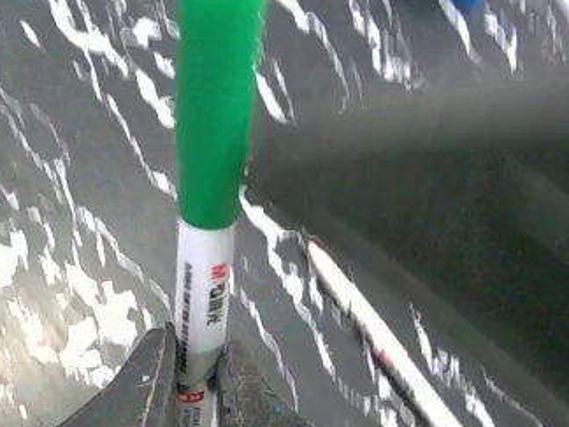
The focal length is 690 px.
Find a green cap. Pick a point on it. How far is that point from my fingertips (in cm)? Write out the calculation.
Where the fingertips would meet: at (196, 354), depth ~ 14.9 cm
Green cap: at (223, 6), depth ~ 9.5 cm
Forward = object depth - fingertip depth = 9.5 - 14.9 = -5.4 cm
Right of the fingertips ~ 0.4 cm
Down from the fingertips ~ -5.5 cm
Total distance = sqrt(forward**2 + right**2 + down**2) = sqrt((-5.4)**2 + 0.4**2 + (-5.5)**2) = 7.7 cm
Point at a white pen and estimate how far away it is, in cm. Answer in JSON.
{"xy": [396, 359], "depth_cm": 34.9}
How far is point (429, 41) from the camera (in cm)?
46.7
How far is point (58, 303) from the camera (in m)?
0.29
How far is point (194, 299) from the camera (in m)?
0.13
